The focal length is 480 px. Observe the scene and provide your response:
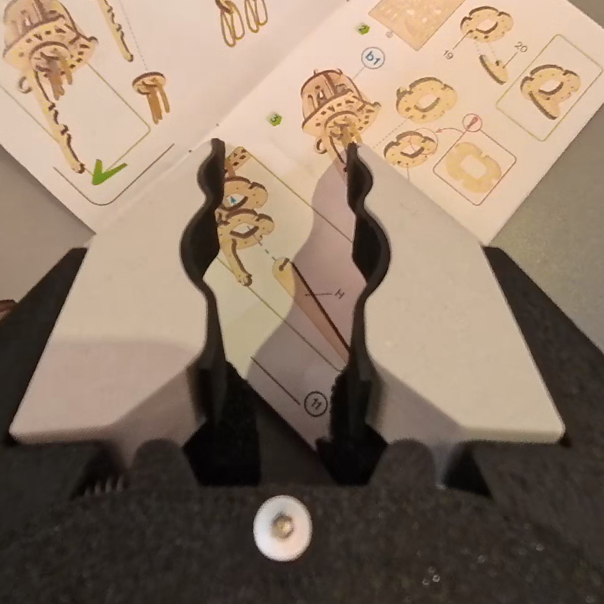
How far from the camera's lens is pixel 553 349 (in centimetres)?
7.7

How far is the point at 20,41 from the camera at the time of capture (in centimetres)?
12.4

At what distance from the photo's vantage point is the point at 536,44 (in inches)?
5.97

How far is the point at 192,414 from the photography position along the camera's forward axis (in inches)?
3.02

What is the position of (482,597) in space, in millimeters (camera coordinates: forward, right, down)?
(52, 17, 26)

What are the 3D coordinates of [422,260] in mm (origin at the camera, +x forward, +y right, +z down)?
(91, 23, -9)

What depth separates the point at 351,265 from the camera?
14.7cm

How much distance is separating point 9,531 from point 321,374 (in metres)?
0.095

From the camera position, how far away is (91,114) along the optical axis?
13.6 cm

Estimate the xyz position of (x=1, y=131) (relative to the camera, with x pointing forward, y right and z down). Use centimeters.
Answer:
(13.4, -9.0, -5.2)

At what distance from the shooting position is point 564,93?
0.498 ft

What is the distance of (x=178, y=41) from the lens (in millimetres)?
135

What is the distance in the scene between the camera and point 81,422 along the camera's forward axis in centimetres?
6.8
